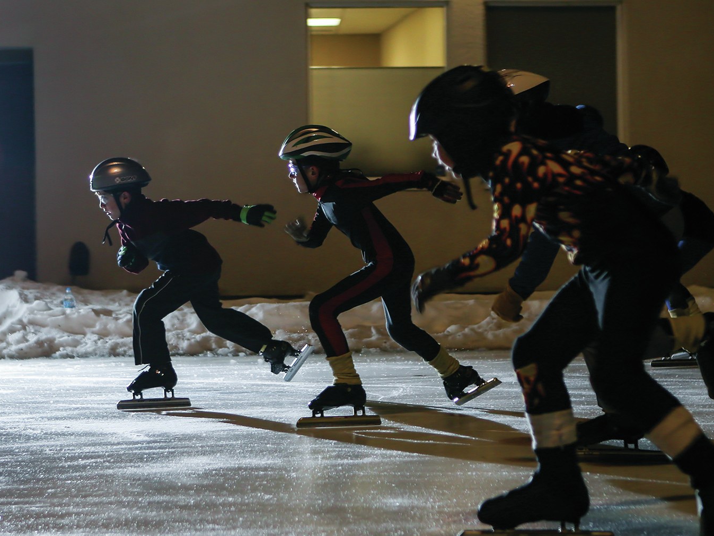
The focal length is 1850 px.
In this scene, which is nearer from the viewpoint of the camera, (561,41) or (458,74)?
(458,74)

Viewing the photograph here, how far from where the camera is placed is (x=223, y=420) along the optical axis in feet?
35.6

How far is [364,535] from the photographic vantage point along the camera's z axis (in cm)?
570

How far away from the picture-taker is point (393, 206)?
87.7 feet

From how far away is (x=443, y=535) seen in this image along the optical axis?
5694 mm

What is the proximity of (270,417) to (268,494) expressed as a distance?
13.3 feet

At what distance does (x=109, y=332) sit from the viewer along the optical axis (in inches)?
823

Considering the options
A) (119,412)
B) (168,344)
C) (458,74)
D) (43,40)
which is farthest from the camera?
(43,40)

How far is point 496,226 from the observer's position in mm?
5462

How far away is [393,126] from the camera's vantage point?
1044 inches

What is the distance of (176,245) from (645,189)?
6.40 m

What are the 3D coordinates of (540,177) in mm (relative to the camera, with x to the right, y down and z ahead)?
(542, -267, 5477)

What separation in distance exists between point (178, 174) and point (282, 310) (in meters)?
4.94

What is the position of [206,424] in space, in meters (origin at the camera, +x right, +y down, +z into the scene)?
(-0.86, 0.89, 10.59)

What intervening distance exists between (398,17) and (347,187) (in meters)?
15.8

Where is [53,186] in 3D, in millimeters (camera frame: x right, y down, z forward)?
(-4365, -1179, 26730)

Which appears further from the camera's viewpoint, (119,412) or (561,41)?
(561,41)

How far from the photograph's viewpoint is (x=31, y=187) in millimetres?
28281

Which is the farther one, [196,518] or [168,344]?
[168,344]

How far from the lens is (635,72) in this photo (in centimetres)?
2712

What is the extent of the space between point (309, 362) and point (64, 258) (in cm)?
961

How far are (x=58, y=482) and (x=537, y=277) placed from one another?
3.07m

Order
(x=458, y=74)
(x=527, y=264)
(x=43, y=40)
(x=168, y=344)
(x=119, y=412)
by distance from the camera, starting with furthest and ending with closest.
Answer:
(x=43, y=40) > (x=168, y=344) > (x=119, y=412) > (x=527, y=264) > (x=458, y=74)
